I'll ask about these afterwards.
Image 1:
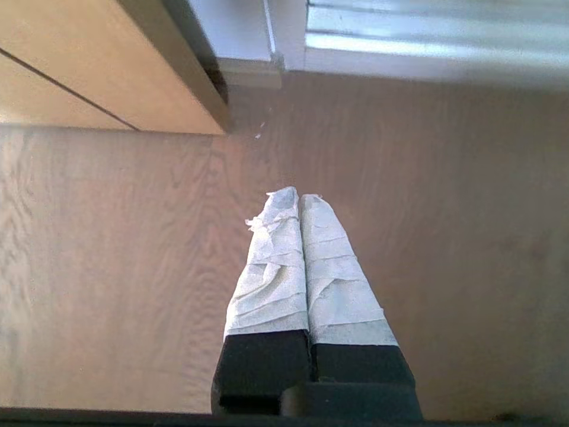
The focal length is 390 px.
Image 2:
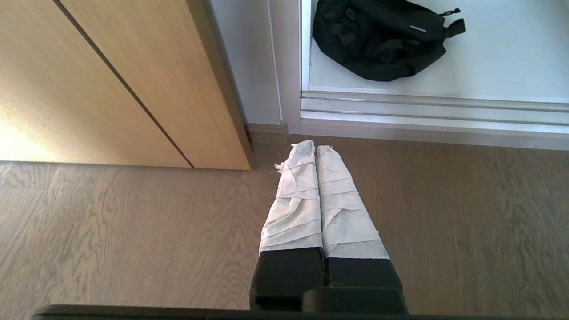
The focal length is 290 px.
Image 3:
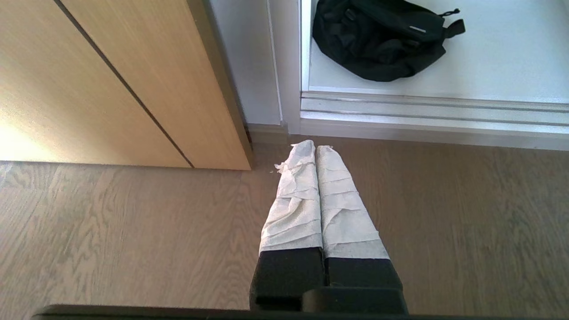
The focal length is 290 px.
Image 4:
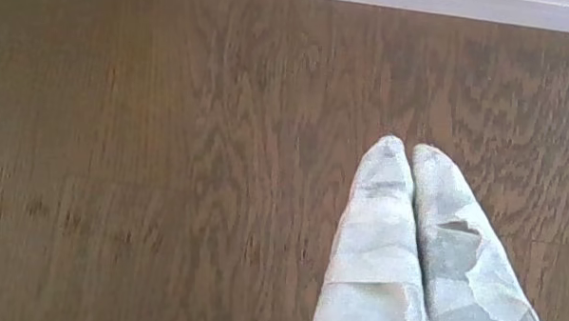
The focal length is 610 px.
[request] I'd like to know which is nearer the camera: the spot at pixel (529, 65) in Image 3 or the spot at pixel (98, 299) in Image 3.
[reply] The nearer one is the spot at pixel (98, 299) in Image 3.
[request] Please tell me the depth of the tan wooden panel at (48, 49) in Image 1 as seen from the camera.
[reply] 31.8 centimetres, roughly.
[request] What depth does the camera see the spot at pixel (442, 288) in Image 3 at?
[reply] Around 64.7 centimetres.
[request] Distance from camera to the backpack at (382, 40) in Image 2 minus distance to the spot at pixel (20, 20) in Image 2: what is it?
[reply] 39.7 centimetres.
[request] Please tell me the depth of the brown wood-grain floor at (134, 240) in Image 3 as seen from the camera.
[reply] Looks like 71.6 centimetres.
